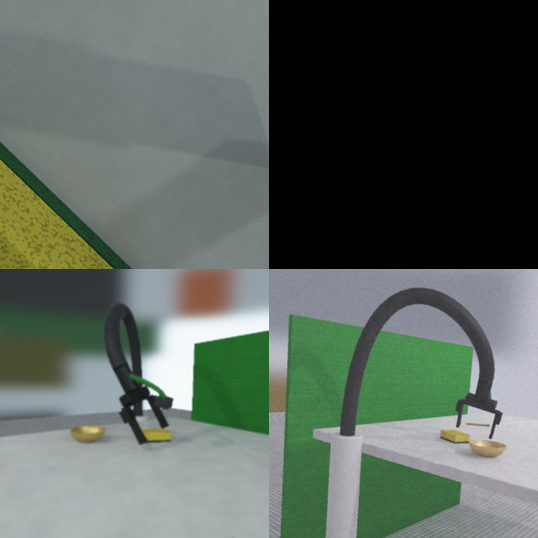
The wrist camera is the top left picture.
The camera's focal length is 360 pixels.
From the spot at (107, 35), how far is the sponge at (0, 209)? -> approx. 6.2 centimetres
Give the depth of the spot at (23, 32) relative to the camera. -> approx. 12.3 centimetres
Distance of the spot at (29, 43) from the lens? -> approx. 12.4 centimetres
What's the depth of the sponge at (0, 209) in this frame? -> approx. 11.2 centimetres
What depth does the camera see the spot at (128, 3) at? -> approx. 11.1 centimetres
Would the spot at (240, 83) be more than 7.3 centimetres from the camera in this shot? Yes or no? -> yes
